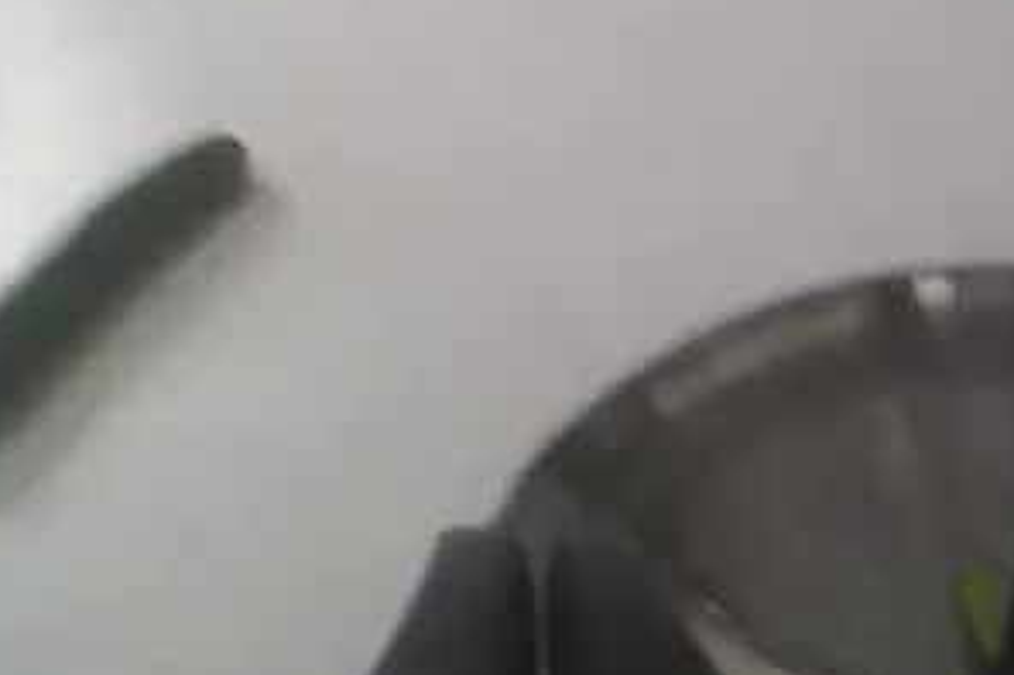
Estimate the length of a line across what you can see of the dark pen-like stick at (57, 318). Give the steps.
Real span ≈ 2.9 cm
Endpoints: (18, 277), (82, 345)
Span in the image = √((82 − 18)² + (345 − 277)²) = 93 px
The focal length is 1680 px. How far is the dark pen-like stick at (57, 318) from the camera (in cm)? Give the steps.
Distance from the camera = focal length × real span / span in the image = 1680 × 2.9 / 93 = 52.4 cm
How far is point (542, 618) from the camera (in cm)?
9.6
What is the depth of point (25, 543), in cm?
48.4
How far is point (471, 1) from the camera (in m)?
0.63
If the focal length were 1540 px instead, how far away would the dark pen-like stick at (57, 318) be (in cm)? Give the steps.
Distance from the camera = focal length × real span / span in the image = 1540 × 2.9 / 93 = 48.0 cm
